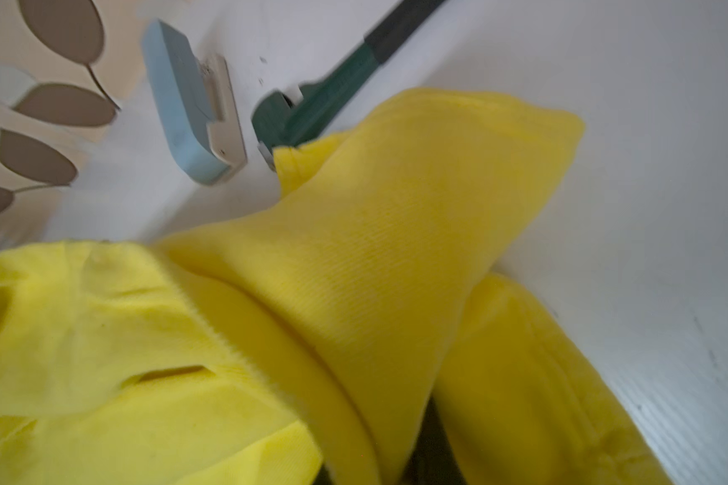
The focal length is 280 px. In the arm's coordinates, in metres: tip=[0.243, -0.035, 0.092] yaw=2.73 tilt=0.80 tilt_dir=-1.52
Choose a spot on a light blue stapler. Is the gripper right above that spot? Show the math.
Light blue stapler: at (191, 87)
Spot straight below the gripper: (441, 353)
Offset right in the image ≈ -0.210 m
Offset up in the image ≈ 0.208 m
Image right, in the arm's axes = (cos(yaw), sin(yaw)) = (cos(2.73), sin(2.73)) = (-0.916, 0.400)
Image up, in the arm's axes = (-sin(yaw), cos(yaw)) = (-0.400, -0.916)
Move = offset right × image right + offset up × image up = -0.210 × (-0.916, 0.400) + 0.208 × (-0.400, -0.916) = (0.109, -0.275) m
Goal = tip + move = (0.243, -0.035) + (0.109, -0.275) = (0.352, -0.310) m
Length of the move = √(0.109² + (-0.275)²) = 0.296 m
Lined up (within 0.02 m)? 0.296 ≥ 0.02, so no
